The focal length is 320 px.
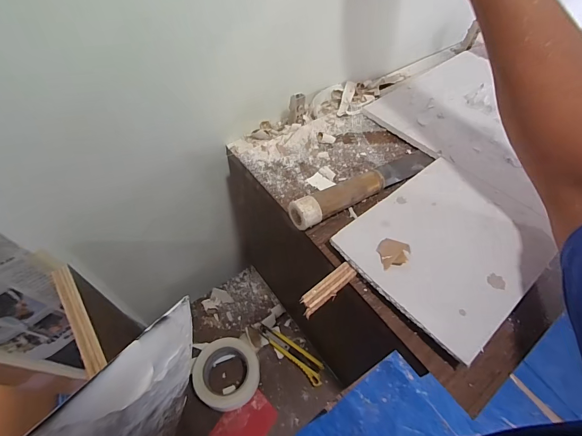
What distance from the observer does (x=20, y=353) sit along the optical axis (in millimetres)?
534

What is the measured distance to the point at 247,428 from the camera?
22.43 inches

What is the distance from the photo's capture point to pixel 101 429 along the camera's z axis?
18.9 centimetres

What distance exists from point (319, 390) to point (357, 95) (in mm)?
547

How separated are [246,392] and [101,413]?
42.6 centimetres

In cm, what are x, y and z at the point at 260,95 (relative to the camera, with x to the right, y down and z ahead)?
(-4.4, -18.1, 47.2)

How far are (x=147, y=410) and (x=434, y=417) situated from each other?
1.860m

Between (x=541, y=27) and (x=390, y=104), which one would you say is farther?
(x=390, y=104)

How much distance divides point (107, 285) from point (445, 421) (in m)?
1.793

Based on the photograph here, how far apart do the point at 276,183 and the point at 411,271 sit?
199 millimetres

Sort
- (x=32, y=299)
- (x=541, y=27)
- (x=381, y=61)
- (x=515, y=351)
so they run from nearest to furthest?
(x=541, y=27) → (x=515, y=351) → (x=32, y=299) → (x=381, y=61)

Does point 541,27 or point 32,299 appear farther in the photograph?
point 32,299

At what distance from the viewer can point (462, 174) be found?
1.407 feet

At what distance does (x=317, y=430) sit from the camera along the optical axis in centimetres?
160.1

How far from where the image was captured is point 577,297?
0.828 ft

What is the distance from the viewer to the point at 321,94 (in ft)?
1.809

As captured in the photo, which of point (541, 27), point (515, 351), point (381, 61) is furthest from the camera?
point (381, 61)

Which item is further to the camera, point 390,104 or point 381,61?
point 381,61

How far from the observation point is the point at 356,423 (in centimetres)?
161.2

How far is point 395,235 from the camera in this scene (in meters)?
0.364

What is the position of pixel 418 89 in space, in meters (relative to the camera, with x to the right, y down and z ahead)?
(0.219, -0.219, 0.548)

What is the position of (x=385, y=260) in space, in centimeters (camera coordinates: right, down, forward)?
(10.0, 4.5, 34.0)

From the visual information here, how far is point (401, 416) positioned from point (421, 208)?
1.689 m
